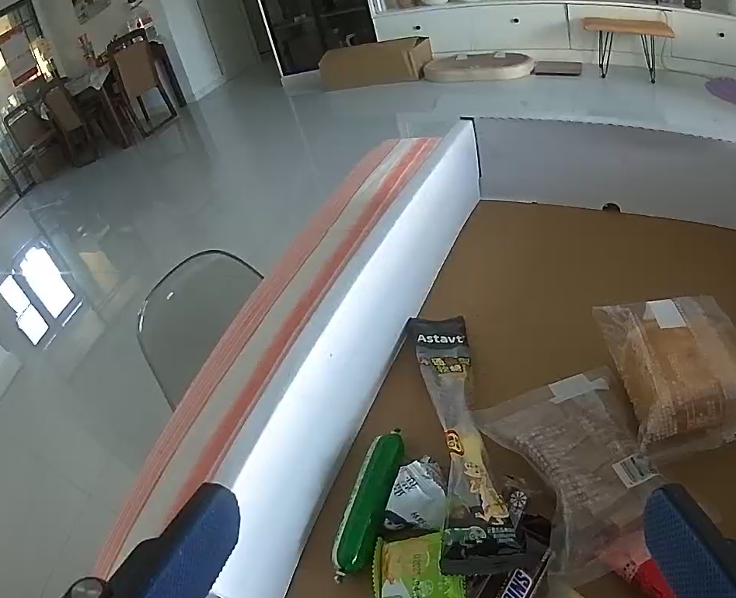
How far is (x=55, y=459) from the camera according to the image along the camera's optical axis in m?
1.242

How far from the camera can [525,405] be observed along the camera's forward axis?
263 mm

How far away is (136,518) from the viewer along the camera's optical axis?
0.880 ft

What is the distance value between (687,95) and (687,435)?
7.884ft

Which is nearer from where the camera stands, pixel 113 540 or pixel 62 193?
pixel 113 540

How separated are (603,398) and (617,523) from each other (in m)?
0.082

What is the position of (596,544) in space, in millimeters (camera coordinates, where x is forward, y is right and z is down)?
(182, 104, 114)

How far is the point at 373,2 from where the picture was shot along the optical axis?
8.544 ft

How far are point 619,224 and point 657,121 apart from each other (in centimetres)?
175.1

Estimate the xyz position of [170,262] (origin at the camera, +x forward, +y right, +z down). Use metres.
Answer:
(1.807, -0.794, -0.160)

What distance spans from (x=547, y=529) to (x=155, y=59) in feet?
13.231

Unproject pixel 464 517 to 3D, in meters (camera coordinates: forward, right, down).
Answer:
(0.199, 0.042, 0.100)

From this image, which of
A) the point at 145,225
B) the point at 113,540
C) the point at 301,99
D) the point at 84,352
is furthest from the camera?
the point at 301,99

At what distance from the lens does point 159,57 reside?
3.270m

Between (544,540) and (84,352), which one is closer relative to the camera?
(544,540)

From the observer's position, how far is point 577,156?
0.391 metres

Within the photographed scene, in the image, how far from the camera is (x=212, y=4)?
342.4 centimetres

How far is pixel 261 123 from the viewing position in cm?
268.9

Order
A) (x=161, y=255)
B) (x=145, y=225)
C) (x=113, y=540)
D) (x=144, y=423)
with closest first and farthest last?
1. (x=113, y=540)
2. (x=144, y=423)
3. (x=161, y=255)
4. (x=145, y=225)

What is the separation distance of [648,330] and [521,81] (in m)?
2.435

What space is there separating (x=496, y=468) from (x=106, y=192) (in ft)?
10.551

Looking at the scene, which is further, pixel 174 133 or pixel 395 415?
pixel 174 133

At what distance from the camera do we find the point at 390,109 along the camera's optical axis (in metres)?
2.298
